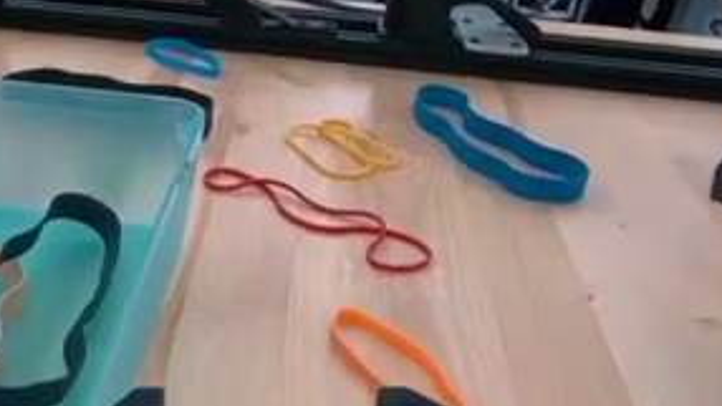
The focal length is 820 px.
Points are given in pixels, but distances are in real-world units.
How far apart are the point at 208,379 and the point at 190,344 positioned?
0.075ft

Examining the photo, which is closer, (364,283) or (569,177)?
(364,283)

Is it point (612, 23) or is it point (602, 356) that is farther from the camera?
point (612, 23)

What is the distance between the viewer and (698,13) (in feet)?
8.019

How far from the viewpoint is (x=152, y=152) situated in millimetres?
399

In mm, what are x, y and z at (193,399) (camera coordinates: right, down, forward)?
(-64, 75, 303)

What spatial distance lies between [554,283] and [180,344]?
0.622ft

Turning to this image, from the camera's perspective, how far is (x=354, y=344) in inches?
13.85

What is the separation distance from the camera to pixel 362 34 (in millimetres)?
680

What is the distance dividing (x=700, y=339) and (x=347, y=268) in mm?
159

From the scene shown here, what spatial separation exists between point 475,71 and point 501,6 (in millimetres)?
55

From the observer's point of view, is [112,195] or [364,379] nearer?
[364,379]

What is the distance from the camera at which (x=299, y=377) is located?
1.072 feet

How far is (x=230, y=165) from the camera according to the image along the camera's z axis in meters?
0.485

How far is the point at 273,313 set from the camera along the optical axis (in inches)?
14.25

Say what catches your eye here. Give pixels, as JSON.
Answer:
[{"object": "black band", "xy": [8, 313]}]

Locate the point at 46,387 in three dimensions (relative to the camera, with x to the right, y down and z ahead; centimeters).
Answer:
(-11.2, 6.6, 27.5)

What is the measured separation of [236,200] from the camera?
44.8 centimetres
